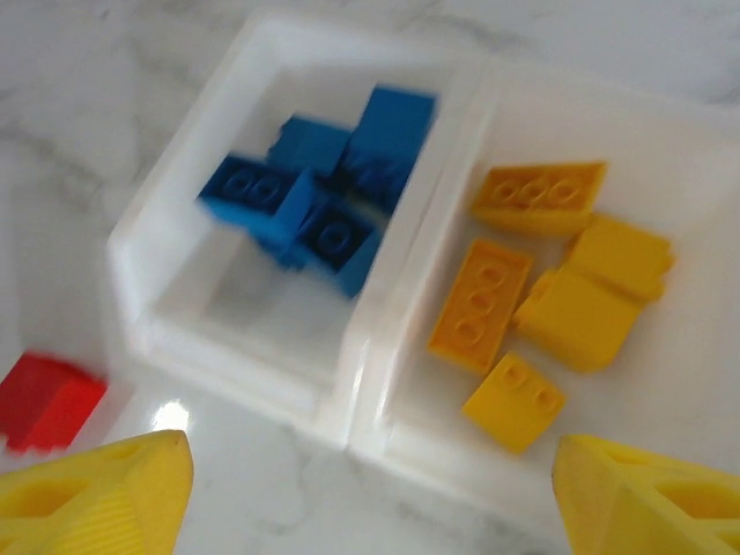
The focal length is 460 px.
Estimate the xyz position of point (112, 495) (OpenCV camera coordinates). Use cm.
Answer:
(-3.8, 3.2, 6.7)

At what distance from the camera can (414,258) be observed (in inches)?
6.71

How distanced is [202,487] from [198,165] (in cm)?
15.9

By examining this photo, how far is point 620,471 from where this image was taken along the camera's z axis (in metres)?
0.07

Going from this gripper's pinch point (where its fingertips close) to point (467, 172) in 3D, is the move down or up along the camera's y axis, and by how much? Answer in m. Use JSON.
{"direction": "up", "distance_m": 0.080}

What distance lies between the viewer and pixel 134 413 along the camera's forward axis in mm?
244

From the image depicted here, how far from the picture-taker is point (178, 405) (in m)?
0.24

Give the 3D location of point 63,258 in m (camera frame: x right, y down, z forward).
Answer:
(-0.192, -0.014, 0.283)

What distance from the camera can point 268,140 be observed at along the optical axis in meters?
0.26

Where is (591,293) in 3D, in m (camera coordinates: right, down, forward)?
(0.100, 0.005, 0.205)

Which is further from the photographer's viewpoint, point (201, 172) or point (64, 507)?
point (201, 172)

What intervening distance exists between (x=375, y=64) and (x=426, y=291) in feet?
0.38

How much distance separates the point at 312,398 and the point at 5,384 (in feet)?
0.52

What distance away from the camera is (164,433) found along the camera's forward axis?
0.09 m

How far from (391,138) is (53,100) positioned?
0.28 meters

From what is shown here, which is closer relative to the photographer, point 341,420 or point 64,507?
point 64,507

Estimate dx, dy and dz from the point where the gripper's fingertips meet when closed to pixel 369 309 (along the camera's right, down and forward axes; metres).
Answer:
(-0.001, -0.026, 0.073)

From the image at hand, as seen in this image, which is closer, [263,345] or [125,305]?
[125,305]

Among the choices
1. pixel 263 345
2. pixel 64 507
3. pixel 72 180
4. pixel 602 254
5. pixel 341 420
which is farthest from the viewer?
pixel 72 180

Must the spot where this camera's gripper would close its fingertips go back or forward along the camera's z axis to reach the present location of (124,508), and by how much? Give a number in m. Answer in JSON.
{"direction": "back", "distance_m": 0.023}

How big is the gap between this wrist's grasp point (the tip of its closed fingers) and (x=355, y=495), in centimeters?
14.3

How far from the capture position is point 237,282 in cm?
26.1

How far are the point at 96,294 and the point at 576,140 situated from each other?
27.7 cm

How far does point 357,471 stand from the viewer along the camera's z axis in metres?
0.22

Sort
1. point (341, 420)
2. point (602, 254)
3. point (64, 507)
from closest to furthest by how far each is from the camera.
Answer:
point (64, 507)
point (341, 420)
point (602, 254)

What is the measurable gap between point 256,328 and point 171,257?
6.0 cm

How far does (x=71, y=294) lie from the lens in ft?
0.90
